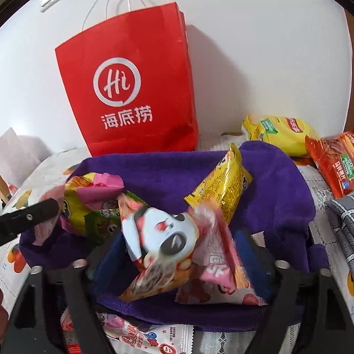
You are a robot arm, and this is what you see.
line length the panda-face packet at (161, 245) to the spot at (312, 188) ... 9.4 in.
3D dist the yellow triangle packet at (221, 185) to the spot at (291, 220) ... 3.1 in.
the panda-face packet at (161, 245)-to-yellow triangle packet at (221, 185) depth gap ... 3.1 in.
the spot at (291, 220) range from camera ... 4.8 in.
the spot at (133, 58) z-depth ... 7.6 in.
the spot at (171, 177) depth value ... 9.6 in.
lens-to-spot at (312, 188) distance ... 7.6 in.
